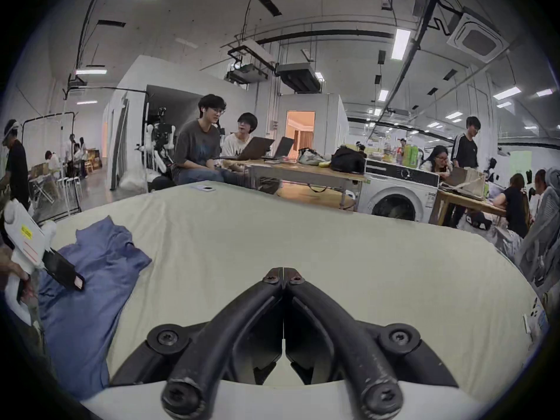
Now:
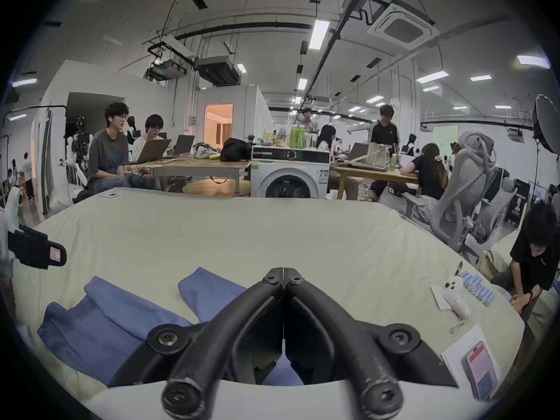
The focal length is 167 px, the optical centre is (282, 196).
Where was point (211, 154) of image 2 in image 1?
[319, 161]
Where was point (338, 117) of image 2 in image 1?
[416, 133]
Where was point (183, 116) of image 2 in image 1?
[265, 120]
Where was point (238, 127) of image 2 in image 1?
[319, 135]
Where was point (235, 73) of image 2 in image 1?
[316, 81]
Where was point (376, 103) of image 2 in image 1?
[454, 119]
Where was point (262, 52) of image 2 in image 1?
[340, 61]
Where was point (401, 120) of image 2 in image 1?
[480, 140]
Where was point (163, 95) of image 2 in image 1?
[244, 98]
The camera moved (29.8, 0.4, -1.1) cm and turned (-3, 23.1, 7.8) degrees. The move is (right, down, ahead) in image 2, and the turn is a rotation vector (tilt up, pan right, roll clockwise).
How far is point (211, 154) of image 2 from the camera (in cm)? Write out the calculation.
Same point in image 1: (319, 161)
Lens distortion: too large to triangulate
Estimated depth ≈ 122.0 cm
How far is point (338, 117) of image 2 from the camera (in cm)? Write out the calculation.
Same point in image 1: (416, 133)
Lens distortion: too large to triangulate
Estimated depth ≈ 712.2 cm
